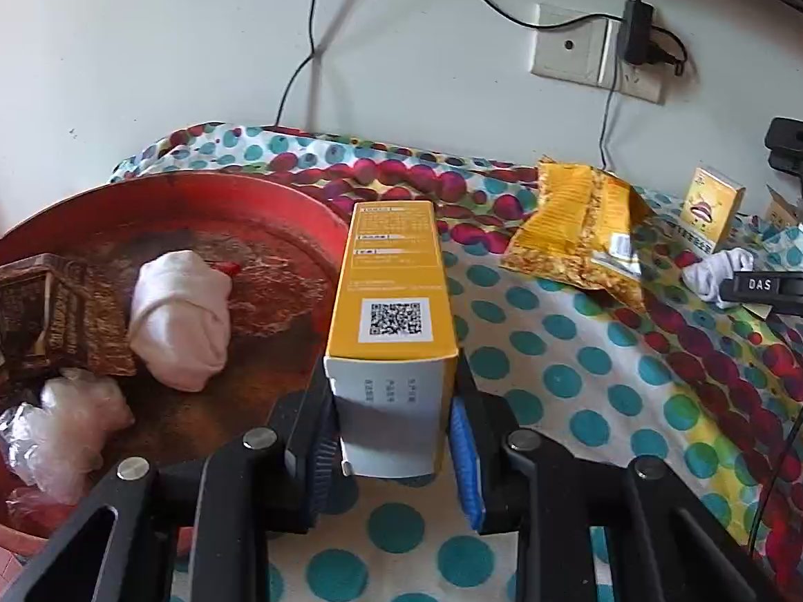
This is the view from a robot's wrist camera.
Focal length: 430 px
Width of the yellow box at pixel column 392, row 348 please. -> roughly 3.0cm
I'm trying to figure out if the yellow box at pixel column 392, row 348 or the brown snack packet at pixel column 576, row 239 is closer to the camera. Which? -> The yellow box is closer to the camera.
